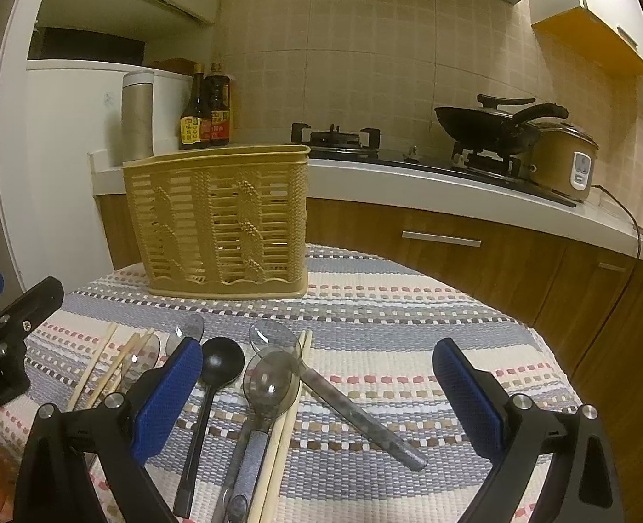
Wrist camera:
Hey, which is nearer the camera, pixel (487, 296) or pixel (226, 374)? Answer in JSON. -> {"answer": "pixel (226, 374)"}
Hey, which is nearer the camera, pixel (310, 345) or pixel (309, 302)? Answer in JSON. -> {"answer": "pixel (310, 345)"}
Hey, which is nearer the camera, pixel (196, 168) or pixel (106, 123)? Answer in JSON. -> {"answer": "pixel (196, 168)"}
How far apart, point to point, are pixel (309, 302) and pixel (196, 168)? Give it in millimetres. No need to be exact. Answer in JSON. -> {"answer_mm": 167}
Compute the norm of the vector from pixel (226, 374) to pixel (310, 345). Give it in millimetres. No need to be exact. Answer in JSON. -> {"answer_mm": 74}
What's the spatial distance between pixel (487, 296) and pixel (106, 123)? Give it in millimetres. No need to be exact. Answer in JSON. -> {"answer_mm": 888}
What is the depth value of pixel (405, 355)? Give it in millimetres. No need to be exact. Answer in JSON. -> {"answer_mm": 220}
